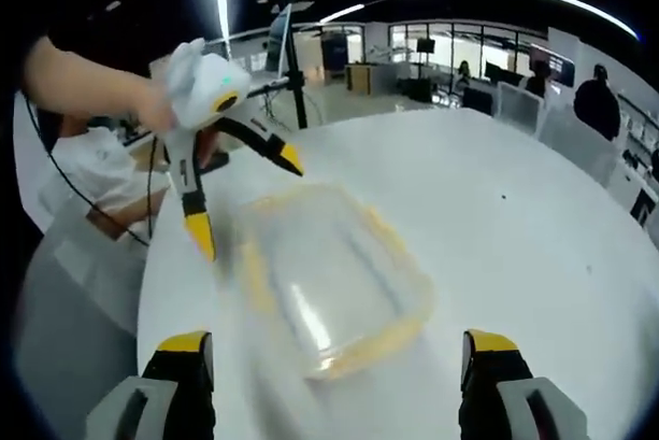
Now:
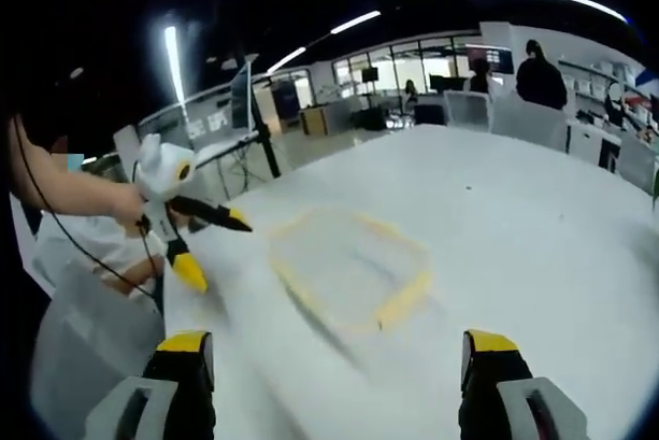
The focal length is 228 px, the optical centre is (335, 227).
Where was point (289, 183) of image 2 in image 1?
[313, 138]
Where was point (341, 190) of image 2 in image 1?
[364, 160]
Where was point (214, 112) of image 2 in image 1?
[259, 52]
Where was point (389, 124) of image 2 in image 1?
[435, 99]
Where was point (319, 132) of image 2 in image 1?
[362, 90]
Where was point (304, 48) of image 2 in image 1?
[362, 6]
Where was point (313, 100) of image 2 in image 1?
[362, 57]
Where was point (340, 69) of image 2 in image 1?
[396, 33]
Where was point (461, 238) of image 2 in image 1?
[480, 257]
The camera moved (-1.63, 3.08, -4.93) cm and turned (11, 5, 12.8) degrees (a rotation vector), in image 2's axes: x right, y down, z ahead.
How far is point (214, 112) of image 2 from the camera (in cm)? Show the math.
Same point in image 1: (259, 52)
Lens distortion: too large to triangulate
Depth by eye ≈ 439.0 cm
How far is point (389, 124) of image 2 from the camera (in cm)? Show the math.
Same point in image 1: (435, 99)
Lens distortion: too large to triangulate
Depth by eye ≈ 447.6 cm
